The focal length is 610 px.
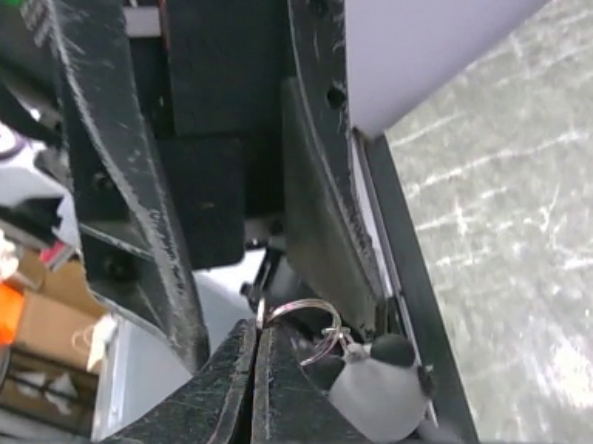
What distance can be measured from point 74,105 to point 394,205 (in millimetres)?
547

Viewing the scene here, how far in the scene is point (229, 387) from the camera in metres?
0.097

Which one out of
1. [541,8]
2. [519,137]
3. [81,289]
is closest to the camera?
[519,137]

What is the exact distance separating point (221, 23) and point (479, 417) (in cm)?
40.6

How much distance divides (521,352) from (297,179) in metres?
0.360

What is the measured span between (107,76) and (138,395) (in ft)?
2.651

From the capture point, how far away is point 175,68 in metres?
0.196

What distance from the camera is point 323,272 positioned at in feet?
0.641

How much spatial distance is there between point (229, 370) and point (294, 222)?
111mm

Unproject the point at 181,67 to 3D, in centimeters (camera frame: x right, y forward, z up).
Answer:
(-3.7, 19.6, 4.9)

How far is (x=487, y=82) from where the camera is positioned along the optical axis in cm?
68.2

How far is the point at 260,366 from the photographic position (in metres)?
0.110

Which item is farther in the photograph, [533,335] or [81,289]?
[81,289]

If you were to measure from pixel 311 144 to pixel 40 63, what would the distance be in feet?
0.441

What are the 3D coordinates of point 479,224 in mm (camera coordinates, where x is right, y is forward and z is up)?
(176, 591, -3)

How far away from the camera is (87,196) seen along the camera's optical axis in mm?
191

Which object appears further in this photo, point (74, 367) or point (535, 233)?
point (74, 367)

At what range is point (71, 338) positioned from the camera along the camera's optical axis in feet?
7.807

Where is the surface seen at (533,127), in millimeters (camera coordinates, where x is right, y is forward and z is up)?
(231, 602, 92)

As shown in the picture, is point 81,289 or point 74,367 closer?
point 74,367

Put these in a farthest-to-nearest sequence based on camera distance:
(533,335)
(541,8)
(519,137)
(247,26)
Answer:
1. (541,8)
2. (519,137)
3. (533,335)
4. (247,26)

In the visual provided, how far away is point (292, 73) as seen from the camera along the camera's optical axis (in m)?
0.202

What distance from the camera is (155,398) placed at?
859 mm
